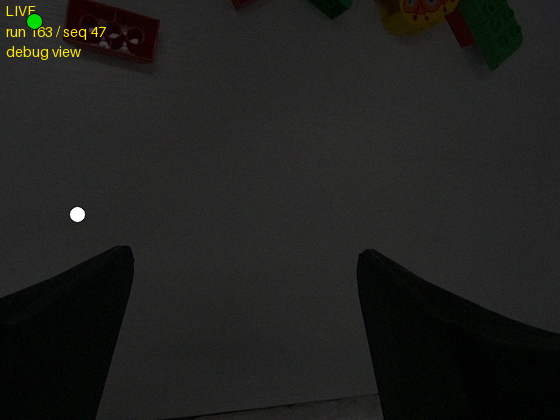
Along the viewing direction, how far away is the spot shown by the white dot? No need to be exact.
about 12 inches
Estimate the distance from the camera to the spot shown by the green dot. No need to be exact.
about 11 inches
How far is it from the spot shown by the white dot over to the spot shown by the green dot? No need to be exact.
about 6 inches
